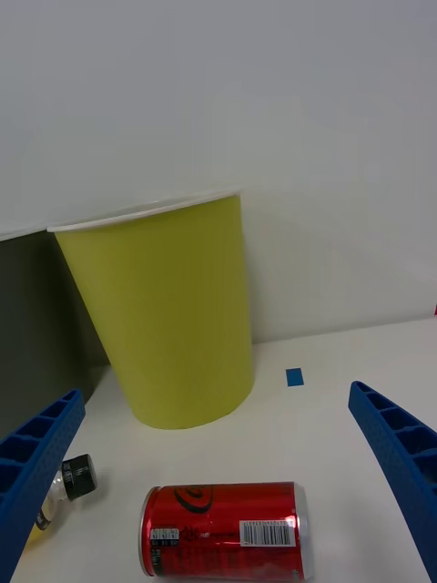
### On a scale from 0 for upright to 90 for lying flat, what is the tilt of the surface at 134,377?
5°

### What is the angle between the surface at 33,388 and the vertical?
6°

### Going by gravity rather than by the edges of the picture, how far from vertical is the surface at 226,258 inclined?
8°

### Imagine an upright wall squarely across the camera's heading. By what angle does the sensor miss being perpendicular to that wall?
72°

